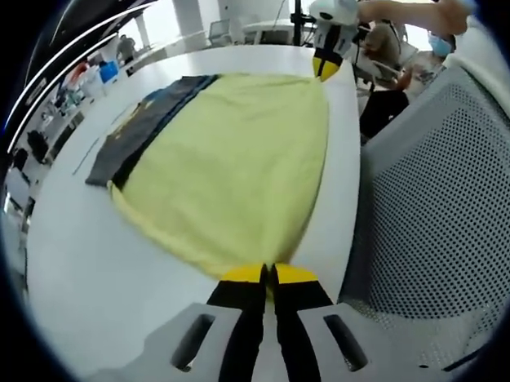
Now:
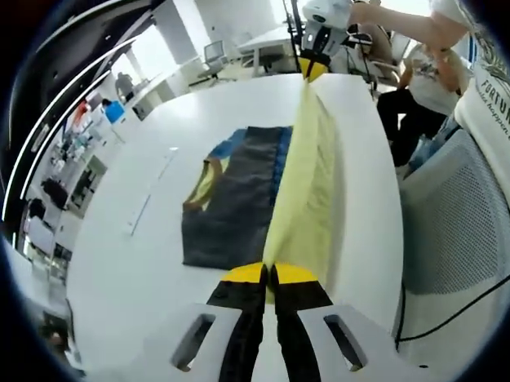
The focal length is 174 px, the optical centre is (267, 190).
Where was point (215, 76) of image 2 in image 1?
hidden
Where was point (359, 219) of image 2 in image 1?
[285, 167]
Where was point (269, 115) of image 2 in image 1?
[230, 69]
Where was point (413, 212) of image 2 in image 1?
[379, 179]
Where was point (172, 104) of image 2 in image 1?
[156, 64]
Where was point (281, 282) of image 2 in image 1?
on the gripper
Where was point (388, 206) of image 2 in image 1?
[338, 161]
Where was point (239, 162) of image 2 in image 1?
[177, 103]
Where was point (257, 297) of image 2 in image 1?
on the gripper
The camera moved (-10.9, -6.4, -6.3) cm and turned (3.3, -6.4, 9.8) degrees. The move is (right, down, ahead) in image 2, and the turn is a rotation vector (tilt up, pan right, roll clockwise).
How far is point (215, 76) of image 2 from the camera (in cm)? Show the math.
Match in image 1: hidden, so can't triangulate
Depth ≈ 274.8 cm
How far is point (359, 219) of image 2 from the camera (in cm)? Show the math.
Match in image 1: (285, 167)
Lens distortion: too large to triangulate
Depth ≈ 24.0 cm
